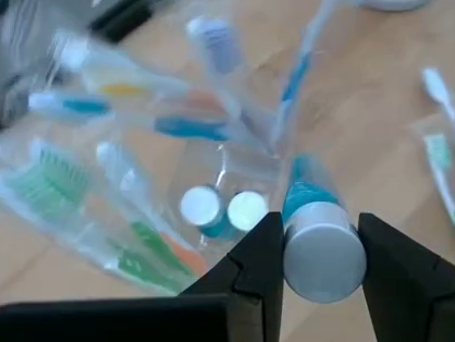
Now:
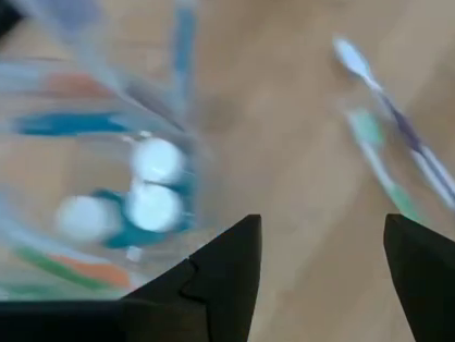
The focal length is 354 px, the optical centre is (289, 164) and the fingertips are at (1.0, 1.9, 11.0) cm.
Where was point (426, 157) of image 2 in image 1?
out of view
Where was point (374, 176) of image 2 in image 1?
[439, 197]
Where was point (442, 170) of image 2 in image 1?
out of view
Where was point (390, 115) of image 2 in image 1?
out of view
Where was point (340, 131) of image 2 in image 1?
[414, 150]
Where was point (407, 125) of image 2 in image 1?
out of view
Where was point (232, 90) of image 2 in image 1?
[327, 98]
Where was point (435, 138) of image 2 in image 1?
out of view
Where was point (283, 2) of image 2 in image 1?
[388, 29]
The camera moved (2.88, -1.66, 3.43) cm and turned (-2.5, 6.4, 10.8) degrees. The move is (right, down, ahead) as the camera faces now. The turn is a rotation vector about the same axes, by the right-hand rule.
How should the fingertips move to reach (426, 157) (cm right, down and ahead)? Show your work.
In image 1: out of view, so can't triangulate
Depth ≈ 27.3 cm
Right of the camera = (x - centre x) · depth / focal length = (426 - 289) · 27.3 / 354 = 10.6 cm
Down from the camera = (y - centre y) · depth / focal length = (157 - 164) · 27.3 / 354 = -0.5 cm
Offset = (right, down, depth) - fingertips = (10.6, -0.5, 27.3) - (1.0, 1.9, 11.0) = (9.6, -2.4, 16.3) cm
Between the fingers? no
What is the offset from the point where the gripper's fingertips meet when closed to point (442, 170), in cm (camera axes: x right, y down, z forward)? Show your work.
In image 1: out of view, so can't triangulate
Depth ≈ 27.2 cm
Right of the camera = (x - centre x) · depth / focal length = (442 - 289) · 27.2 / 354 = 11.8 cm
Down from the camera = (y - centre y) · depth / focal length = (170 - 164) · 27.2 / 354 = 0.5 cm
Offset = (right, down, depth) - fingertips = (11.8, 0.5, 27.2) - (1.0, 1.9, 11.0) = (10.8, -1.4, 16.2) cm
Between the fingers? no
